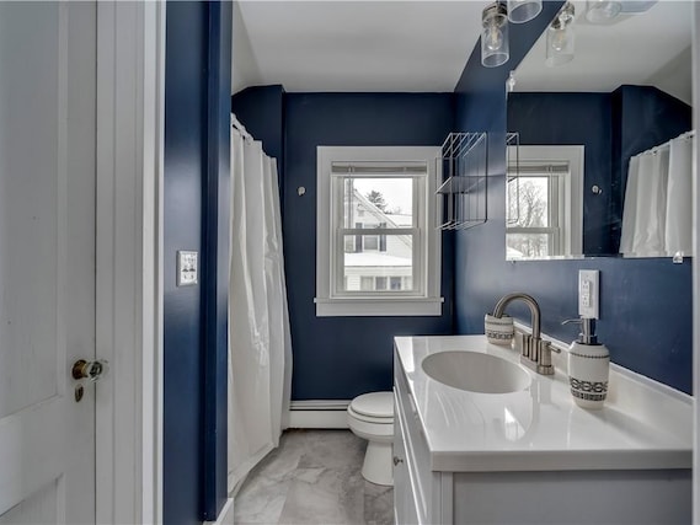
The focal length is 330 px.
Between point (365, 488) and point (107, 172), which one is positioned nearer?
point (107, 172)

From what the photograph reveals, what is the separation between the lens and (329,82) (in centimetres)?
223

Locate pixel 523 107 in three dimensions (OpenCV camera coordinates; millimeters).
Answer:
(671, -598, 1253)

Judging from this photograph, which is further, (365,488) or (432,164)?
(432,164)

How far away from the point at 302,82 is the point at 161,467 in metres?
2.19

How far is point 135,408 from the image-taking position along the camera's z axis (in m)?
0.83

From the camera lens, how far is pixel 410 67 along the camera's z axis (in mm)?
2034

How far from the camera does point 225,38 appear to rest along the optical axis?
4.43 ft

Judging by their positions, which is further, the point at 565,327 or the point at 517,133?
the point at 517,133

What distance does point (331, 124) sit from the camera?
2346 mm

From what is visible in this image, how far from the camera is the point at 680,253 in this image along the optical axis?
645 millimetres

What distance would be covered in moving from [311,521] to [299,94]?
8.20 feet

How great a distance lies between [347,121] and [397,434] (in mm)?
1991

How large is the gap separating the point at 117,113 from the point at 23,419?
2.20 ft

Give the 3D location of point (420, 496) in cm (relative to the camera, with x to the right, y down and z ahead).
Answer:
(16, 54, 76)

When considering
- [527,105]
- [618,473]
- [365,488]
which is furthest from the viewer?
[365,488]

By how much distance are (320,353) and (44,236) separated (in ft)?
5.98

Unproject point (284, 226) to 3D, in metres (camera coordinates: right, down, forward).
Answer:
(-0.45, -0.25, 2.35)

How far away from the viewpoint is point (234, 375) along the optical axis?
5.89 feet

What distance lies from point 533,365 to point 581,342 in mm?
281

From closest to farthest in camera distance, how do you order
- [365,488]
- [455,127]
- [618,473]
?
[618,473] → [365,488] → [455,127]

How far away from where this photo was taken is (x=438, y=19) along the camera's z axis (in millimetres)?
1637

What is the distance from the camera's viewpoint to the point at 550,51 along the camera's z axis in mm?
1062
